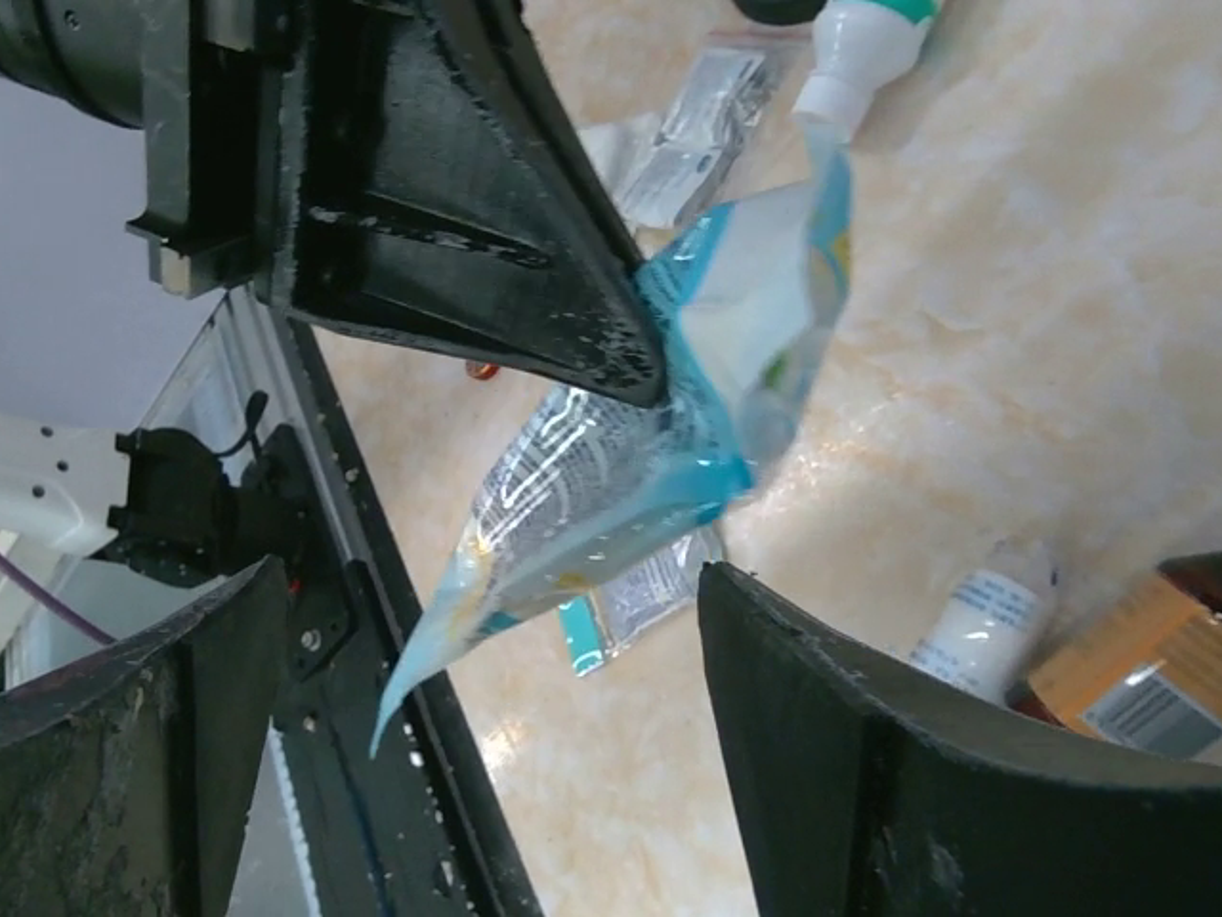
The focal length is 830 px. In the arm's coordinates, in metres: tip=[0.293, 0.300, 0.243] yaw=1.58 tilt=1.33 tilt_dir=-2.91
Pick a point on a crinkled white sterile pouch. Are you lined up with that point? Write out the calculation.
Crinkled white sterile pouch: at (617, 476)
Spot straight below the gripper: (896, 685)
Gap right in the image ~ 0.013 m (as if seen from straight overhead; perspective puts the point's pixel left of the landing spot)
Gap up in the image ~ 0.022 m
Image right, in the arm's axes = (cos(yaw), sin(yaw)) = (cos(1.58), sin(1.58)) = (-0.009, 1.000)
Image up, in the arm's axes = (-sin(yaw), cos(yaw)) = (-1.000, -0.009)
Move = gap right * image right + gap up * image up = 0.013 * (-0.009, 1.000) + 0.022 * (-1.000, -0.009) = (-0.022, 0.013) m
Target = tip + move = (0.293, 0.300) + (-0.022, 0.013) = (0.271, 0.313) m
Length of the move = sqrt((-0.022)**2 + 0.013**2) = 0.026 m
Lined up (within 0.02 m)? 0.026 >= 0.02, so no
